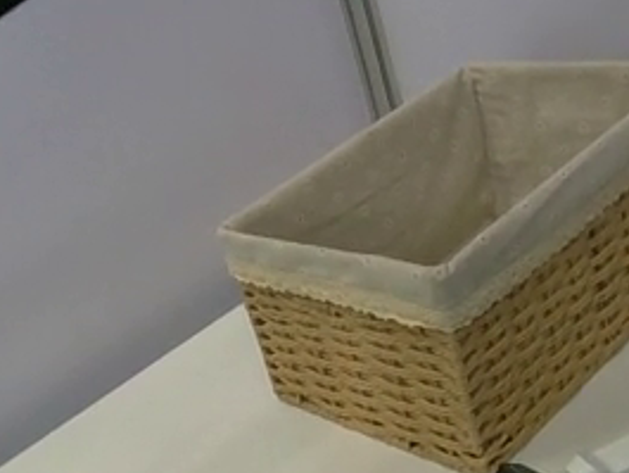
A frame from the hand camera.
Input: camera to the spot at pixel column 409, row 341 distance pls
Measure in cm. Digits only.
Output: 67.6
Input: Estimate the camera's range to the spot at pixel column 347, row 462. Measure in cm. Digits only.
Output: 75.6
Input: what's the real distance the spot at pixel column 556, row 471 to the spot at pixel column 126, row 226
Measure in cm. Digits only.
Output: 52.1
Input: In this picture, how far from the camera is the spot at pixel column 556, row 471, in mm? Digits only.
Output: 683
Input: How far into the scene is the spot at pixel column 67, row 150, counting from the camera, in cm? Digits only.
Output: 93.7
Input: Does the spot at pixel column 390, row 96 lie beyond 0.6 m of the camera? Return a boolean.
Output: True
